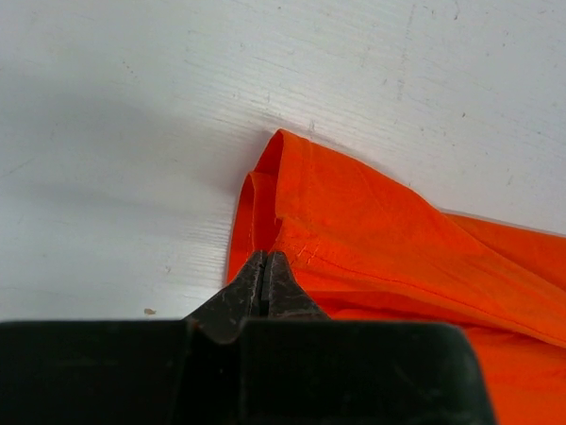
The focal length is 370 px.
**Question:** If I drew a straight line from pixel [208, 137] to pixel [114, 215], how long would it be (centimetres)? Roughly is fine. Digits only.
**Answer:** 7

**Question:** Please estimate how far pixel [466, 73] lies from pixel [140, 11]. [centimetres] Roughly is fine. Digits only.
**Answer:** 21

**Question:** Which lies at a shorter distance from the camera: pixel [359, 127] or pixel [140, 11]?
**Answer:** pixel [140, 11]

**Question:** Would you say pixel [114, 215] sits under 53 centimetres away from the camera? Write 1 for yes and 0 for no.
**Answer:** 1

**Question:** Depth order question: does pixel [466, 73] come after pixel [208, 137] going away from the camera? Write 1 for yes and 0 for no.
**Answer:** 1

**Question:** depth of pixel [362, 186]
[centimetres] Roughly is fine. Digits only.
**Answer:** 23

